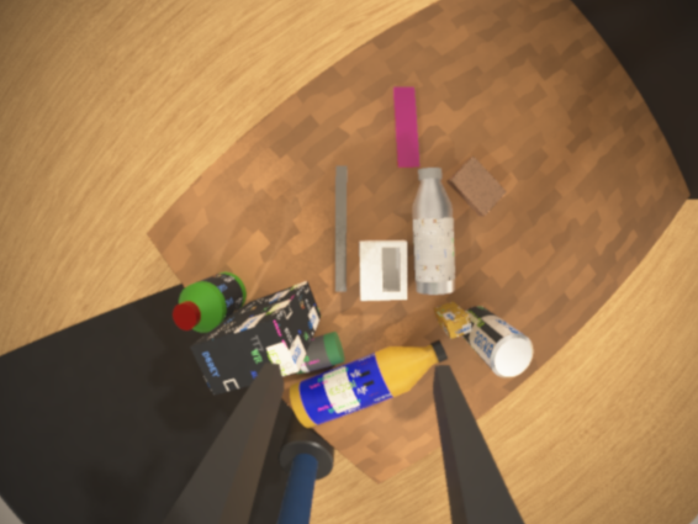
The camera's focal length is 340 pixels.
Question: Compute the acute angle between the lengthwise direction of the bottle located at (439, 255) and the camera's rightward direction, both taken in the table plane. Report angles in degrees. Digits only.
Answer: 86

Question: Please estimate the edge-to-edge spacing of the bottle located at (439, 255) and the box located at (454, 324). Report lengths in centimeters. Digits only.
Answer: 2.4

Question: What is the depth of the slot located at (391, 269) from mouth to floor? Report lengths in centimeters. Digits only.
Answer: 2.6

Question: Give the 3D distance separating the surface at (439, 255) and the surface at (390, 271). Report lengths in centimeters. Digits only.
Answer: 7.5

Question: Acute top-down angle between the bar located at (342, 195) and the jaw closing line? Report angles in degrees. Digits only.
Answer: 89

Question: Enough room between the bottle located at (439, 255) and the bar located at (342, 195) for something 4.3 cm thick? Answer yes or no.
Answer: yes

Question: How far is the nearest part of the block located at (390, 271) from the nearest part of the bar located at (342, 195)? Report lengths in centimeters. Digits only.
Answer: 1.7

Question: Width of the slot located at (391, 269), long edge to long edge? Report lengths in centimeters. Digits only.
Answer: 2.3

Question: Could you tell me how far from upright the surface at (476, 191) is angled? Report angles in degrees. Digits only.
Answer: 90

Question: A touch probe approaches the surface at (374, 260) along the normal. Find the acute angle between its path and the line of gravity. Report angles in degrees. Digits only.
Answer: 0

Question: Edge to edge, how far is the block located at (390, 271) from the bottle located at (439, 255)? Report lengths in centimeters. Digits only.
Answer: 1.0

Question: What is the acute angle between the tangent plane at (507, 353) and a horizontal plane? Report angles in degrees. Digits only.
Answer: 0

